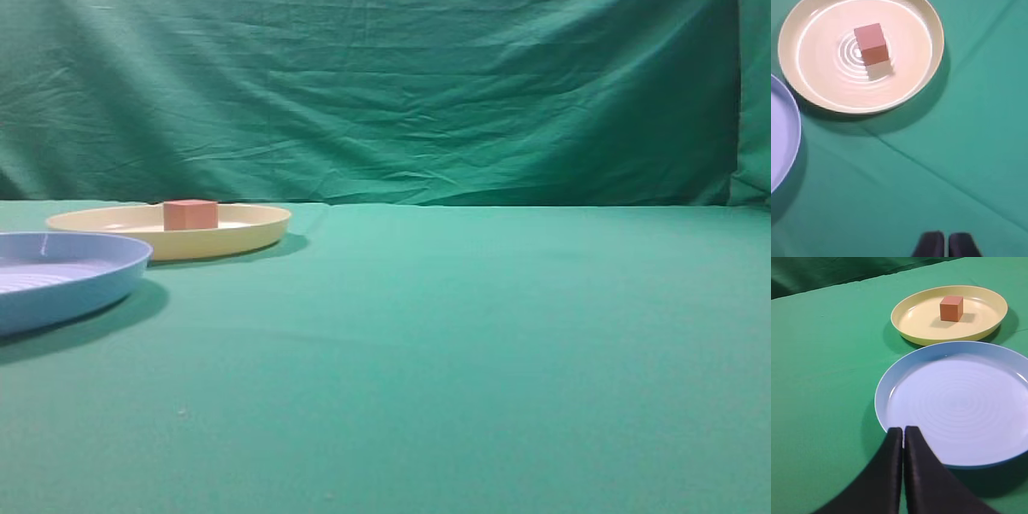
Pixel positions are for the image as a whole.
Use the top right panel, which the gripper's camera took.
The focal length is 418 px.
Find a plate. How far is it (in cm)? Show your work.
Position in the image: (812, 76)
Edge pixels: (778, 46), (943, 46)
Size in pixels = 943 - 778 = 165 px
Actual size: about 19.5 cm
Distance = focal length * actual size / size in pixels = 418 * 19.5 / 165 = 49.4 cm
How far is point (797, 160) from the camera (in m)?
0.453
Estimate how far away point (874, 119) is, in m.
0.474
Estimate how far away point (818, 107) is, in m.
0.482
